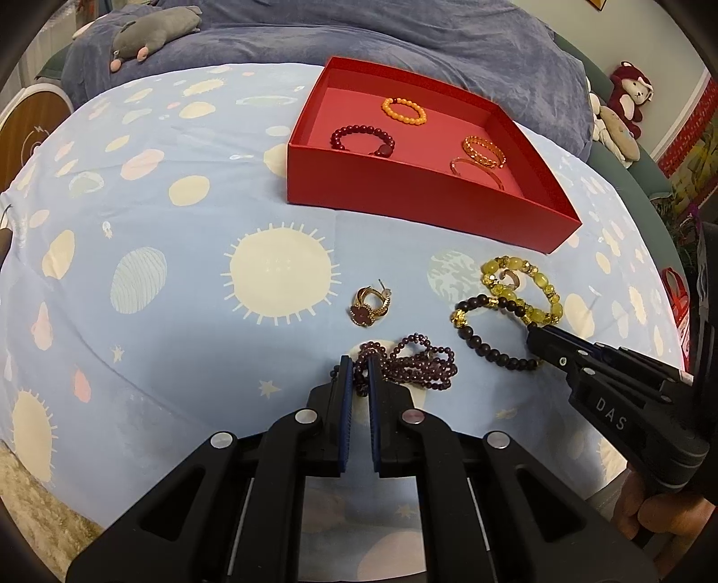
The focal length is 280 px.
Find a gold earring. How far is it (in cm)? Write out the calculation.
Location: (362, 314)
Edges: (350, 318), (389, 289)
Apparent size = sqrt((389 - 350)^2 + (318 - 289)^2) = 49 px
Actual size ≈ 2.8 cm
Distance from the camera = focal length * actual size / apparent size = 280 * 2.8 / 49 = 16.0 cm
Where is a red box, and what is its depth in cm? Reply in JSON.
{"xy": [412, 185], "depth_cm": 16.5}
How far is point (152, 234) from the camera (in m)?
0.148
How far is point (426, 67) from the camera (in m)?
0.651
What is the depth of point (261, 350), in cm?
13.3
